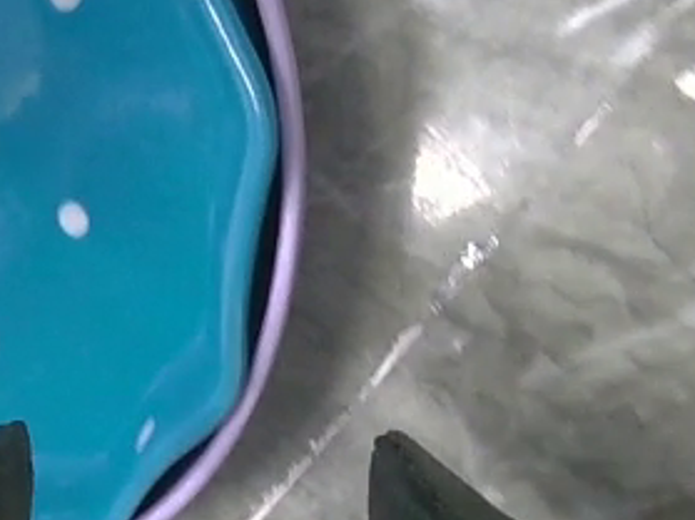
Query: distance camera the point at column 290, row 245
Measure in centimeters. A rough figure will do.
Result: 17
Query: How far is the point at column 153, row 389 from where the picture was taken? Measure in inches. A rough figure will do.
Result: 8
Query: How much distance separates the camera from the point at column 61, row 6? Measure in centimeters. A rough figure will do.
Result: 18
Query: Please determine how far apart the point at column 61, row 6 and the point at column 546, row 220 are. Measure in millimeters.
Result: 98
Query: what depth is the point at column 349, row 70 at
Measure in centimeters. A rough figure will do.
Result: 19
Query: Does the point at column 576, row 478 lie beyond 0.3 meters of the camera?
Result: No.
